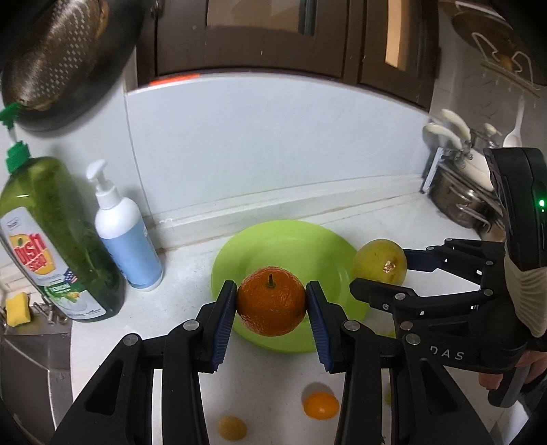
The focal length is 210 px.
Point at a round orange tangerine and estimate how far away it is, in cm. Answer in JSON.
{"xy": [271, 301], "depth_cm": 10.0}
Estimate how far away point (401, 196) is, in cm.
50.2
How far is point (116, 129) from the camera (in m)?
0.185
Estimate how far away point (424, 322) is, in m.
0.079
